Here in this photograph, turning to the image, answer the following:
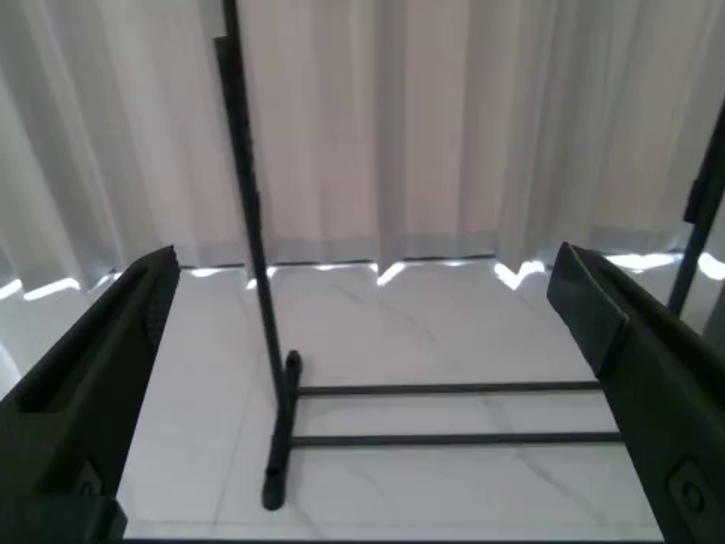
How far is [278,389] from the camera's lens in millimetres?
990

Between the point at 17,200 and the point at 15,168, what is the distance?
0.319 ft

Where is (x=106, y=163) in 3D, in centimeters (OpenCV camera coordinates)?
(-73.0, -30.9, 134.5)

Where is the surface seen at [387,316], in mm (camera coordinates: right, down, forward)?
(67, 123, 1350)

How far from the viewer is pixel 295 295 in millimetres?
1447

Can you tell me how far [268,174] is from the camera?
142.4 cm

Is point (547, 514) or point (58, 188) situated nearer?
point (547, 514)

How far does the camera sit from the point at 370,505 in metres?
0.86

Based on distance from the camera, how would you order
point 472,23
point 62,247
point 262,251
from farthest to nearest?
point 62,247 > point 472,23 > point 262,251

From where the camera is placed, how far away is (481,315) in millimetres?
1348

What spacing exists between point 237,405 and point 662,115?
1.30 meters

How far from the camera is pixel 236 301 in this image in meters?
1.42

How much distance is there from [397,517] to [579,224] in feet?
3.31

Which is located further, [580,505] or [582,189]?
[582,189]

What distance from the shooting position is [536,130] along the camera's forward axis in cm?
133.6

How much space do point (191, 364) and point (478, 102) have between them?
3.315 ft

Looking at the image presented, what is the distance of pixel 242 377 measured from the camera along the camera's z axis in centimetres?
114.9

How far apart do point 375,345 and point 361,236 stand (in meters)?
0.41

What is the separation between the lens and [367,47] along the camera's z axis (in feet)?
4.08

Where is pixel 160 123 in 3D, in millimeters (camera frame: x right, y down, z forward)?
(-562, -415, 1328)

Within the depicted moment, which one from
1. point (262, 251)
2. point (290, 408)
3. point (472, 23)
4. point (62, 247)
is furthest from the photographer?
point (62, 247)

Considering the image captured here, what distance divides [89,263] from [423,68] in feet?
3.74

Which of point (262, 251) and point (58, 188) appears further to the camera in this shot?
point (58, 188)
